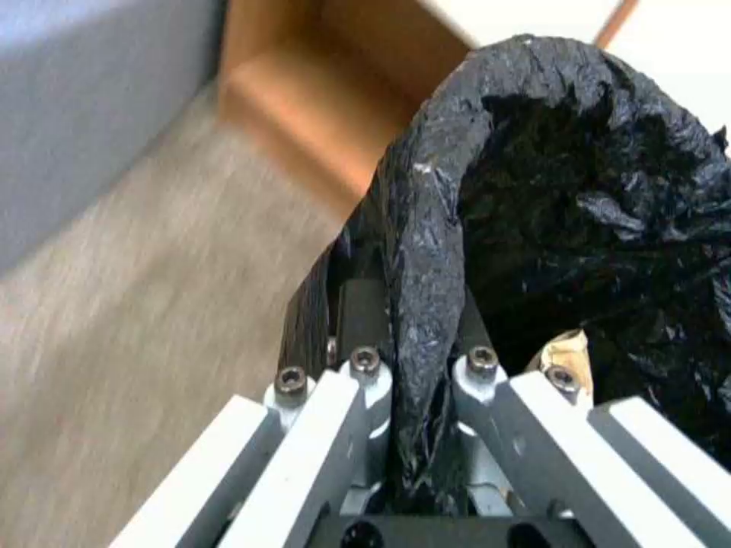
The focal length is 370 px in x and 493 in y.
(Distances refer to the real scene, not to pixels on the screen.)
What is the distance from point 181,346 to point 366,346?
365 mm

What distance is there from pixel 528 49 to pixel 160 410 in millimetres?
382

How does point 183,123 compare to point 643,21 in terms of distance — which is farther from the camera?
point 183,123

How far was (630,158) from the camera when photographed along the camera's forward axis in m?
0.167

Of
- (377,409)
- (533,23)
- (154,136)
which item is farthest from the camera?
(154,136)

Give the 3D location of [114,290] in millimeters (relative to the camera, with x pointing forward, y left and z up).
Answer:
(399, 269, -13)

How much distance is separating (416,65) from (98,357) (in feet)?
2.061

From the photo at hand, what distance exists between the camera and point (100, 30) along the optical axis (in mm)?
324

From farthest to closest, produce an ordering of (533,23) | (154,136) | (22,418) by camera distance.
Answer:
(154,136) > (533,23) > (22,418)

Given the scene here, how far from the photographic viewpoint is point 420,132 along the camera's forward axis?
4.80 inches

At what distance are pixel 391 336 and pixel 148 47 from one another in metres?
0.425

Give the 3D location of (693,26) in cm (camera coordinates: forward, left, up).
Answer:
(33.4, -29.7, 16.8)

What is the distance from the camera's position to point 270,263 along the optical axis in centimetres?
50.9

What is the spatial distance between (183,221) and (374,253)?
42.0 cm

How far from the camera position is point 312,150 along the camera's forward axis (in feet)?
1.799

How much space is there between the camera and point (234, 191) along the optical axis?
21.05 inches

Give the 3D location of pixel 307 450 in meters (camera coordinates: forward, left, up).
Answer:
(0.071, 0.011, -0.025)

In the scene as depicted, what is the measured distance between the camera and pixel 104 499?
314 mm

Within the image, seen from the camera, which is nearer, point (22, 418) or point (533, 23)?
point (22, 418)

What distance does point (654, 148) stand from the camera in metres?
0.166

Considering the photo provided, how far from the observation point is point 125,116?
40.8 cm

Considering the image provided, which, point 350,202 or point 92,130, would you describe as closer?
point 92,130

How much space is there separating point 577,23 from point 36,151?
0.492 m
